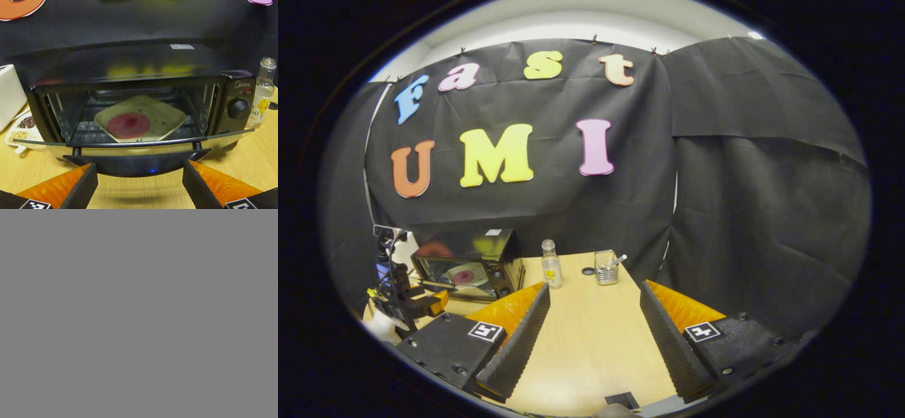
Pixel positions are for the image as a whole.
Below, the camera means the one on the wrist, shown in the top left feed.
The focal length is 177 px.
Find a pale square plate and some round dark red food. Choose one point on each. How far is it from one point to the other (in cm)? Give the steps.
Pale square plate: at (166, 116), depth ≈ 33.1 cm
Round dark red food: at (128, 126), depth ≈ 31.4 cm
Offset across the image ≈ 7.3 cm
Depth offset = 33.1 - 31.4 = 1.7 cm
Straight-line distance = √(offset across the image² + depth offset²) = √(7.3² + 1.7²) = 7.5 cm
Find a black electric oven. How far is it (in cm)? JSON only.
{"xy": [232, 96], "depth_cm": 21.5}
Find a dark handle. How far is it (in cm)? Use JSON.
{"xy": [133, 164], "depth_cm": 14.6}
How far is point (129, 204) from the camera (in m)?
0.22
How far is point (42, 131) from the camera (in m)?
0.23
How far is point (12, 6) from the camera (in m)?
0.41
